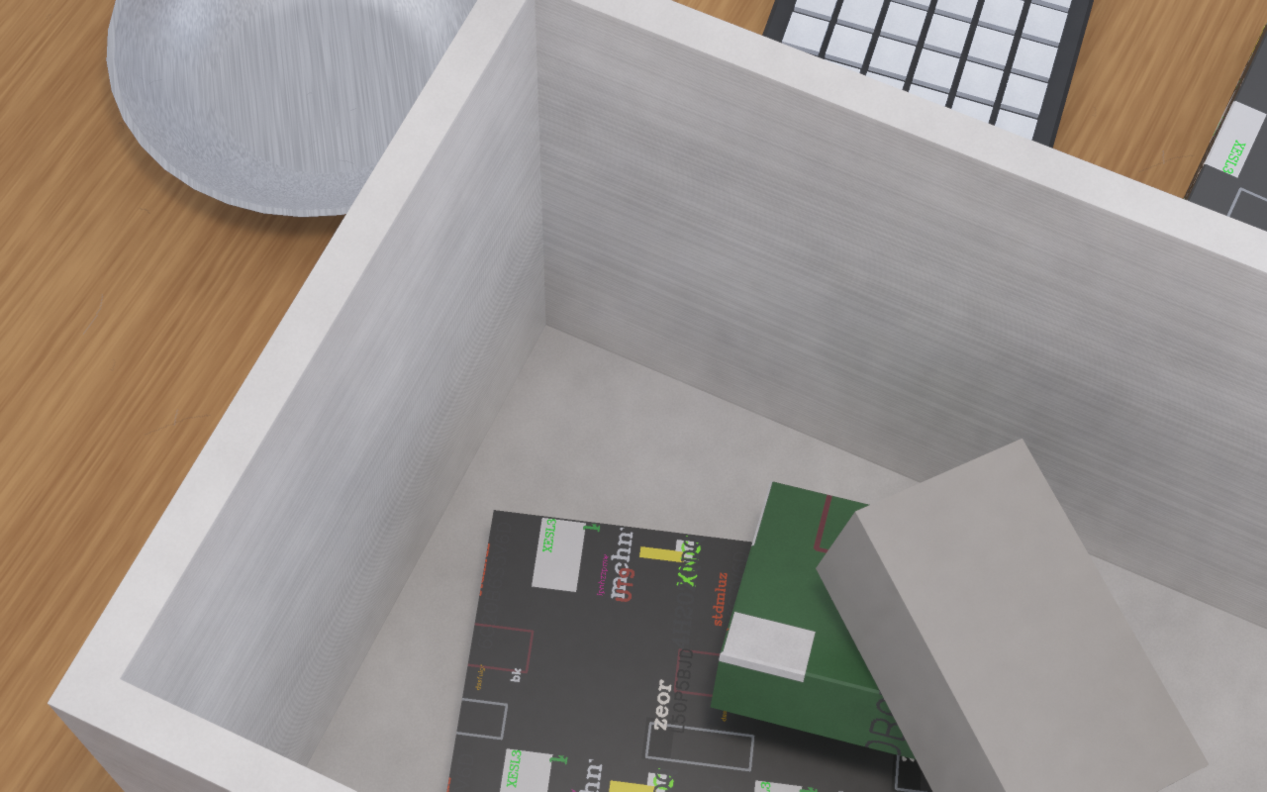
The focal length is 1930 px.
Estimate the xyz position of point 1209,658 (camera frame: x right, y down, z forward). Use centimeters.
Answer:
(21.3, 9.7, 71.5)

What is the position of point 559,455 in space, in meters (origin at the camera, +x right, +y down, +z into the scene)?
(-0.028, 0.023, 0.743)

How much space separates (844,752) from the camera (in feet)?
2.190

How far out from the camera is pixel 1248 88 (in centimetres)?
76.5

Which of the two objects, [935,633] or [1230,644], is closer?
[935,633]

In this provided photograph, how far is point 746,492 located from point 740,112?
0.200 metres

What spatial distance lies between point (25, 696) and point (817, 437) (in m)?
0.310

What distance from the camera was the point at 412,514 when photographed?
2.254 feet

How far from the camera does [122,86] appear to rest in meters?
0.776

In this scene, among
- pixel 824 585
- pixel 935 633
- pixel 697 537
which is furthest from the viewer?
pixel 697 537

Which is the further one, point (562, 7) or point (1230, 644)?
point (1230, 644)

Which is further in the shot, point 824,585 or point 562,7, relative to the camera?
point 824,585

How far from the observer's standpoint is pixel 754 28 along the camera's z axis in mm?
835

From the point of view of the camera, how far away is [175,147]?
0.778 m

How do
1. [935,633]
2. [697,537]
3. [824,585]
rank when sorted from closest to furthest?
[935,633] → [824,585] → [697,537]

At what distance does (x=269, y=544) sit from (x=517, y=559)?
0.526ft

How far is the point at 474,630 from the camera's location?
0.683m

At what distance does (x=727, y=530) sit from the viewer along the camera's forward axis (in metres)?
0.732

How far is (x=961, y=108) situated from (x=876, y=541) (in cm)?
28.7

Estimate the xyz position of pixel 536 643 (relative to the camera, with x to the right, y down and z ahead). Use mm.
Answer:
(-34, 87, 681)

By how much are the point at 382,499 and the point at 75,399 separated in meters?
0.176

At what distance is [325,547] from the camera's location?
1.972 ft

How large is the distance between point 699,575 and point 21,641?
25.0 cm
